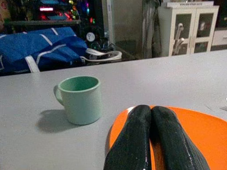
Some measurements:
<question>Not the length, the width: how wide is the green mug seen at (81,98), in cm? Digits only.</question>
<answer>7.8</answer>
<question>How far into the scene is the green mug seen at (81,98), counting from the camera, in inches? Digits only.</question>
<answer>13.7</answer>
